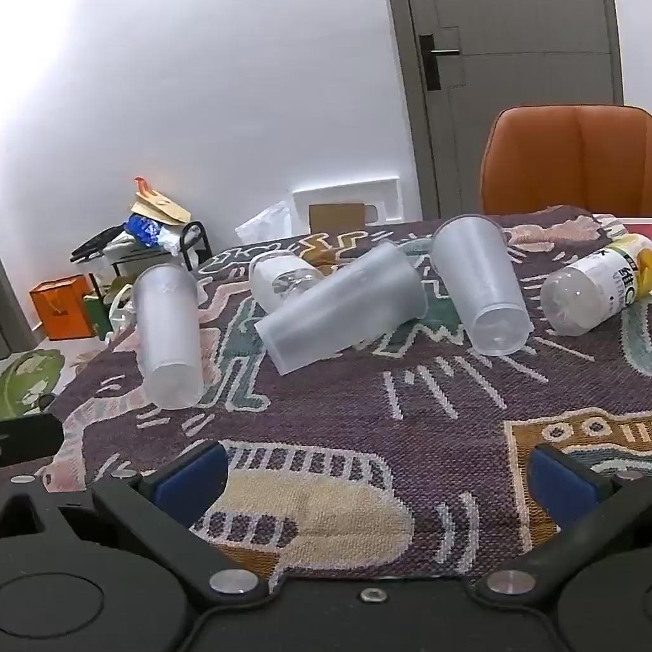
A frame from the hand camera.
Estimate depth: the frosted cup seen at (470, 258).
(a) 43.0cm
(b) 85.6cm
(c) 21.6cm
(d) 10.9cm
a
If I'm looking through this camera, how far away is the woven blanket seen at (382, 458)?
(a) 142.2cm
(b) 32.0cm
(c) 15.2cm
(d) 67.4cm
b
How wide is the frosted cup seen at (470, 258) where the fingers would close on it?
(a) 1.4cm
(b) 0.7cm
(c) 3.0cm
(d) 6.3cm
d
